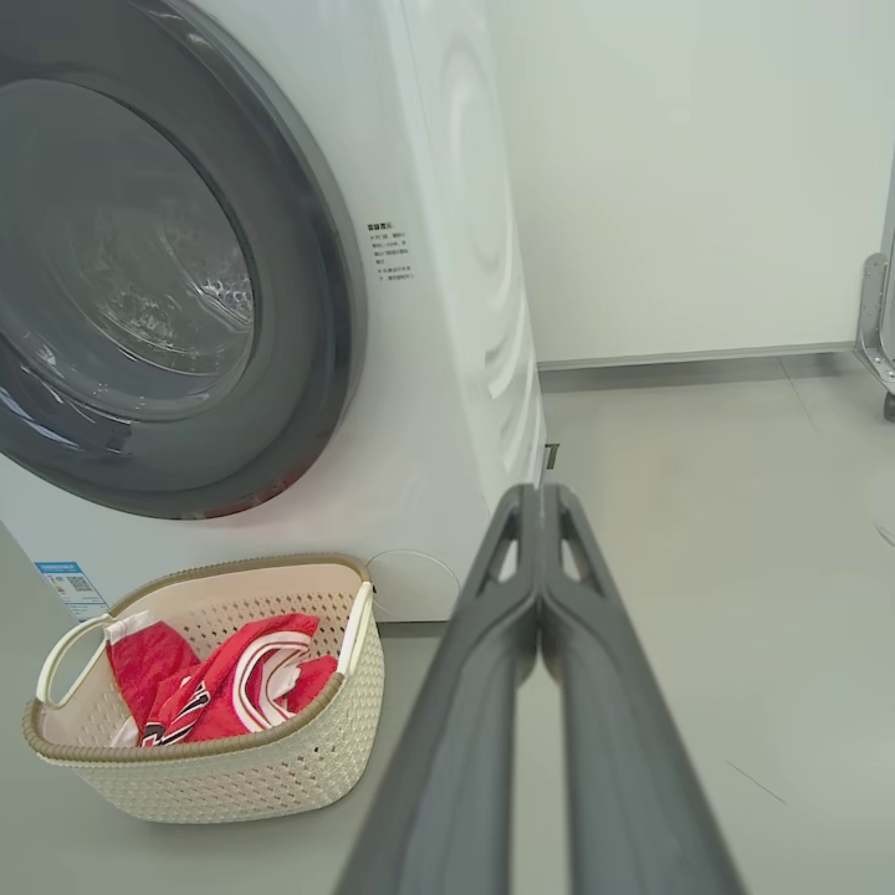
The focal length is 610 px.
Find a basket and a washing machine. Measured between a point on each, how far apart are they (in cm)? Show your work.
Basket: pixel (280, 772), depth ≈ 50.6 cm
Washing machine: pixel (169, 190), depth ≈ 50.5 cm
Difference across the image ≈ 50.0 cm
Depth difference = 50.6 - 50.5 = 0.1 cm
Total distance = √(difference across the image² + depth difference²) = √(50.0² + 0.1²) = 50.0 cm
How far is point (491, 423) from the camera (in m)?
0.630
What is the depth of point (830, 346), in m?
1.064
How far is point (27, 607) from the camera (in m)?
0.927
